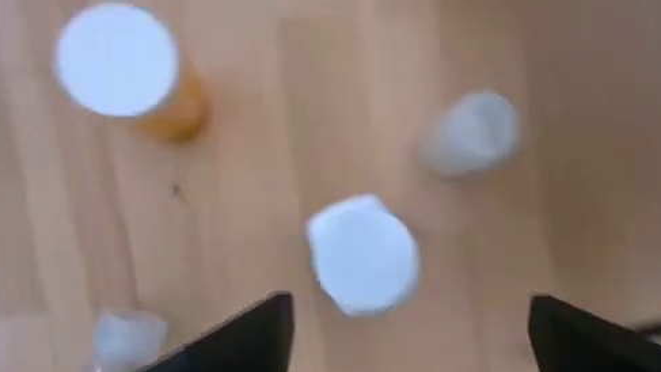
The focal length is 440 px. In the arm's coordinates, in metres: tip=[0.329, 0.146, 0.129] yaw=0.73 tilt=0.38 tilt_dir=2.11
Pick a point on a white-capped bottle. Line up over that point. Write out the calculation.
White-capped bottle: at (363, 254)
Going straight down, the gripper lands at: (390, 290)
Error right in the image ≈ -0.010 m
Error up in the image ≈ 0.013 m
Image right, in the arm's axes = (cos(yaw), sin(yaw)) = (cos(0.73), sin(0.73)) = (0.745, 0.667)
Image up, in the arm's axes = (-sin(yaw), cos(yaw)) = (-0.667, 0.745)
Move = error right × image right + error up × image up = -0.010 × (0.745, 0.667) + 0.013 × (-0.667, 0.745) = (-0.016, 0.003) m
Target = tip + move = (0.329, 0.146) + (-0.016, 0.003) = (0.313, 0.149) m
Distance to move = √((-0.016)² + 0.003²) = 0.016 m
Lined up already (within 0.02 m)? 0.016 < 0.02, so yes
